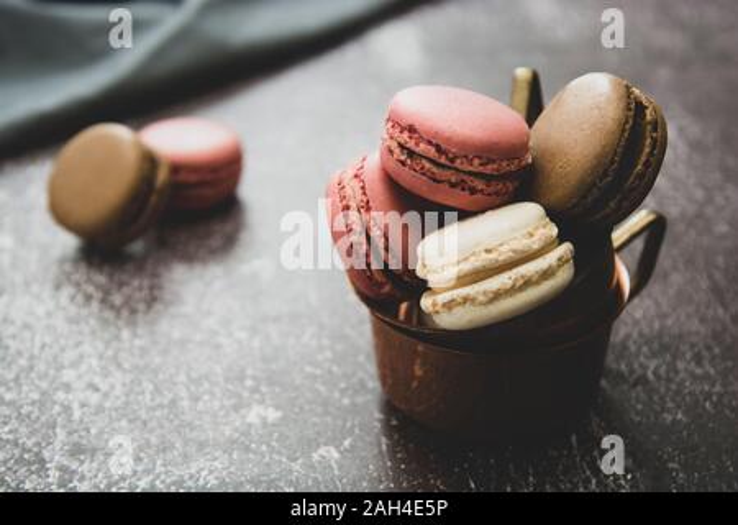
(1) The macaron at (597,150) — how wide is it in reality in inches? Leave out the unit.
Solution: 1.7
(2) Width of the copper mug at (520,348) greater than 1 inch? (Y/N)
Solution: Y
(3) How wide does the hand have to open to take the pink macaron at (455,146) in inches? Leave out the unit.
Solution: 1.7
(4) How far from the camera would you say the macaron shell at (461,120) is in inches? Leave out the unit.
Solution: 15.5
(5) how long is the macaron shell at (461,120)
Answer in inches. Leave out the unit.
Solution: 1.6
